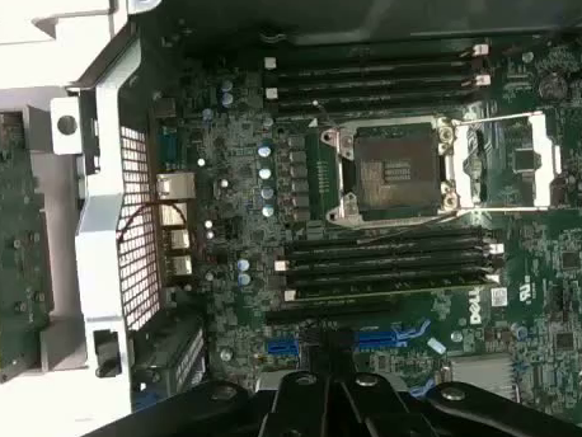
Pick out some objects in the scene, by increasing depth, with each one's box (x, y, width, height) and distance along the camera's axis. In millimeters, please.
black RAM slot: [268, 50, 215, 33]; 348 mm
black RAM slot: [295, 271, 190, 30]; 349 mm
black RAM slot: [286, 250, 205, 31]; 351 mm
black RAM slot: [287, 236, 197, 31]; 352 mm
black RAM slot: [264, 299, 134, 26]; 352 mm
black RAM slot: [287, 224, 200, 30]; 352 mm

